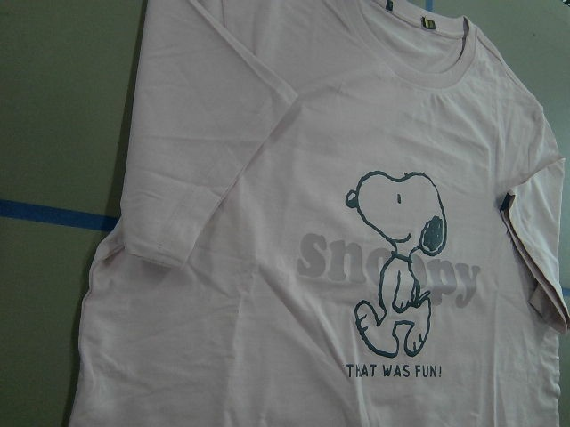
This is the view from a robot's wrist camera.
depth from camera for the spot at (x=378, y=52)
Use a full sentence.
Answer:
The range from the camera to the spot at (x=378, y=52) is 397 millimeters.
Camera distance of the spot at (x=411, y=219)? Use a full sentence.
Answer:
The scene depth at the spot at (x=411, y=219) is 391 millimeters.
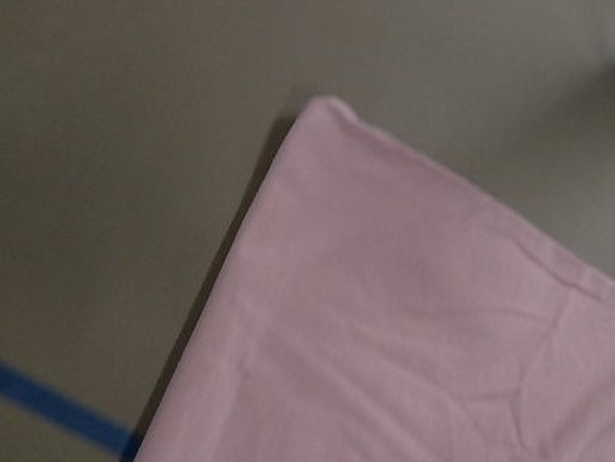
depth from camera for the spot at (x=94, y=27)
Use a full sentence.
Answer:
The range from the camera to the spot at (x=94, y=27) is 289 millimeters.
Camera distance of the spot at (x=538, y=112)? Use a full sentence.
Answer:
The scene depth at the spot at (x=538, y=112) is 401 millimeters.
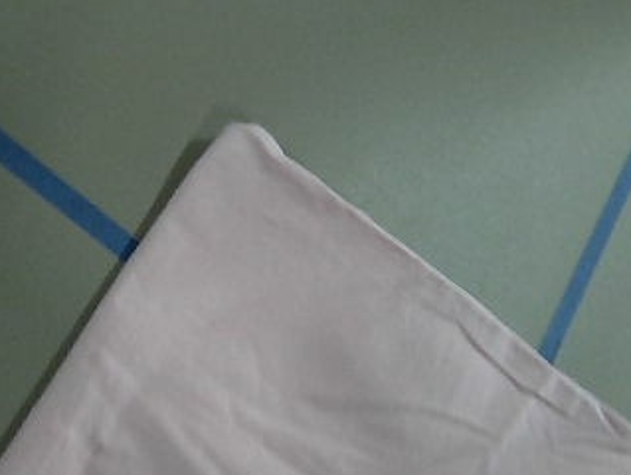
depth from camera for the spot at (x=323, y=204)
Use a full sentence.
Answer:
The range from the camera to the spot at (x=323, y=204) is 383 millimeters.
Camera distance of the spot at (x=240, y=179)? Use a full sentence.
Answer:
The scene depth at the spot at (x=240, y=179) is 366 millimeters.
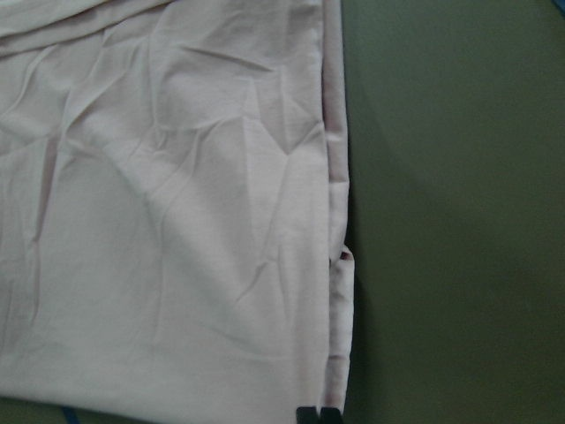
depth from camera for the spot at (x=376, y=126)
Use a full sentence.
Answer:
The range from the camera to the spot at (x=376, y=126) is 228 millimeters.
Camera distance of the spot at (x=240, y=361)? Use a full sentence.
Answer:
The scene depth at the spot at (x=240, y=361) is 236 millimeters.
